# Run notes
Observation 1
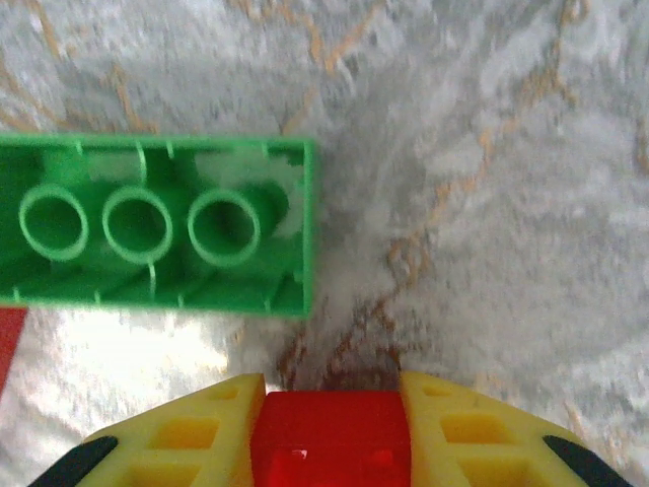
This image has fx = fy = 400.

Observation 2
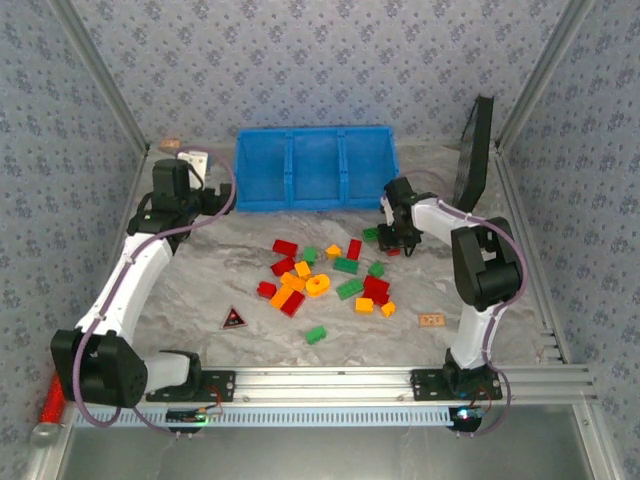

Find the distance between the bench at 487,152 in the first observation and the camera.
8.5 centimeters from the camera.
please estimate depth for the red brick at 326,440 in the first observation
Looks like 7.6 centimeters.
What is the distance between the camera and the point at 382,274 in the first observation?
9.3 centimeters.
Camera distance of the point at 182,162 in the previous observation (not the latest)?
Estimated at 8.6 centimeters.
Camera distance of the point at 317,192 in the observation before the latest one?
It's roughly 8.3 centimeters from the lens.
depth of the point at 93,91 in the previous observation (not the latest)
About 8.7 centimeters.
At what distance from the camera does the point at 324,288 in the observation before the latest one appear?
Depth: 9.4 centimeters.
